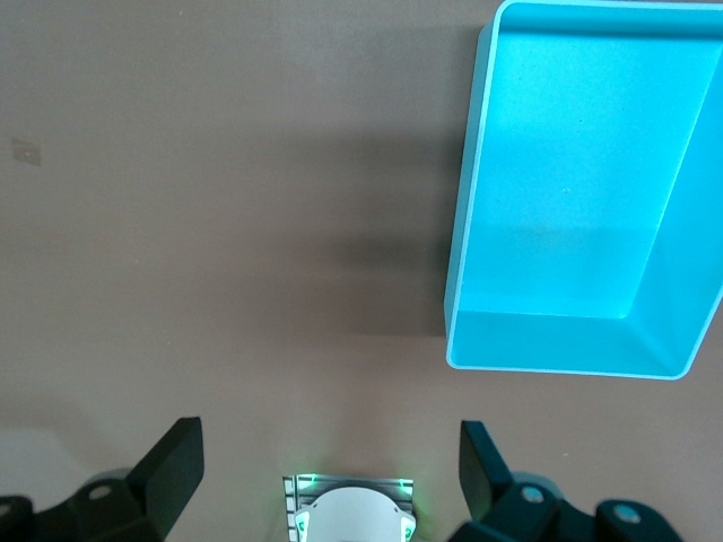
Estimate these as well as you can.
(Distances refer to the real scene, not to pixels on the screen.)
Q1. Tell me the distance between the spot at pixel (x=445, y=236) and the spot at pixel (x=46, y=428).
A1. 637 millimetres

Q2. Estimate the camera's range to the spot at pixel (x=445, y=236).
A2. 482 millimetres

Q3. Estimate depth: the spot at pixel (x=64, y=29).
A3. 409 millimetres

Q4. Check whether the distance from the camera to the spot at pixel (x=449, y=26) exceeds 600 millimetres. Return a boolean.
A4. False

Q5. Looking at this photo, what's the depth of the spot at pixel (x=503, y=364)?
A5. 435 millimetres

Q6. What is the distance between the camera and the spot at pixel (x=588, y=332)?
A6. 489 millimetres

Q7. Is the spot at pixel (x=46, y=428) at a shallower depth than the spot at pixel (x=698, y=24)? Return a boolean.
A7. False

